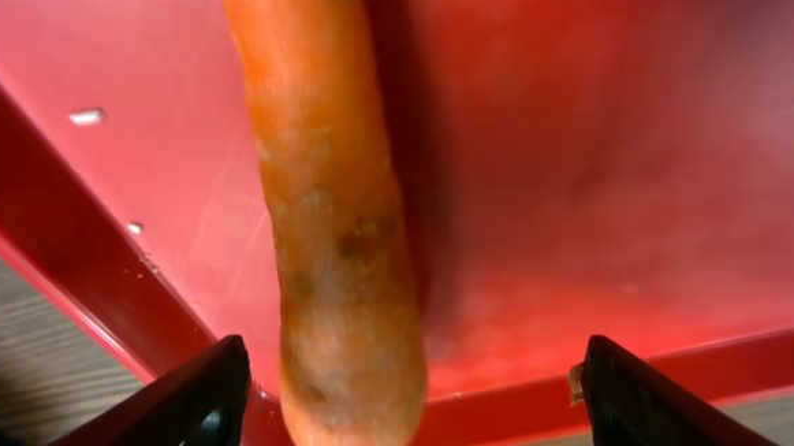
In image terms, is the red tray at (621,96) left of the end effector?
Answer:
nope
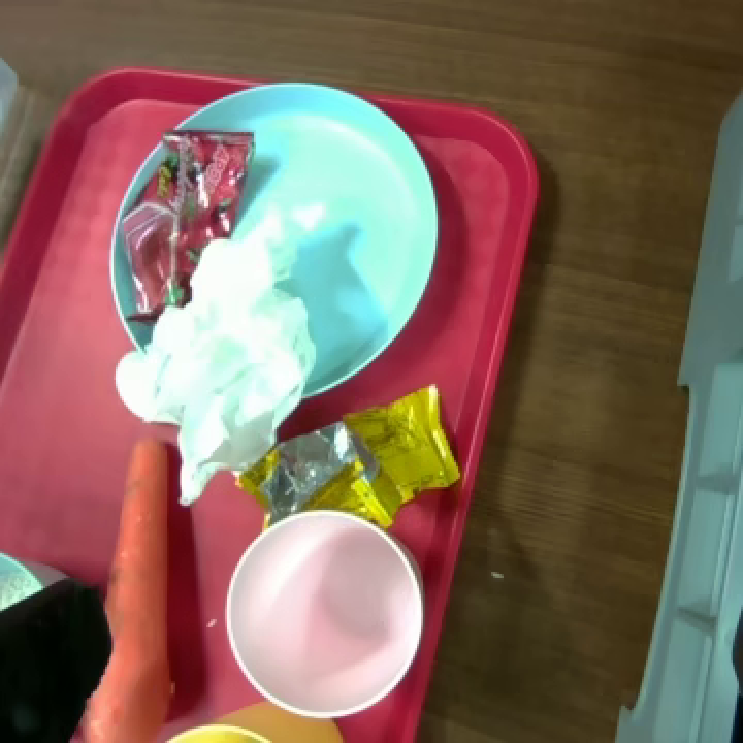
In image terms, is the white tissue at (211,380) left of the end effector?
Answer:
yep
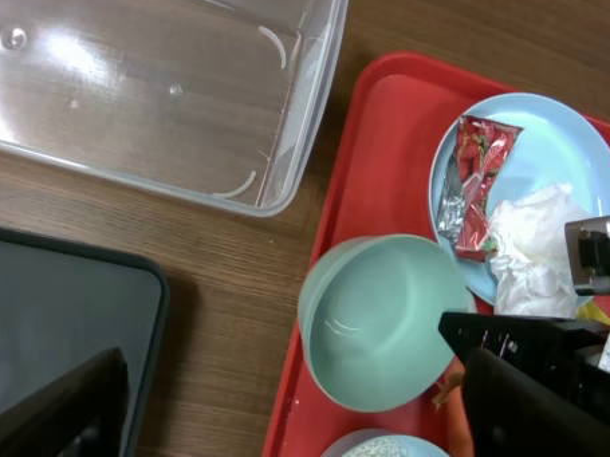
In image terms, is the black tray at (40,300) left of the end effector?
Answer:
yep
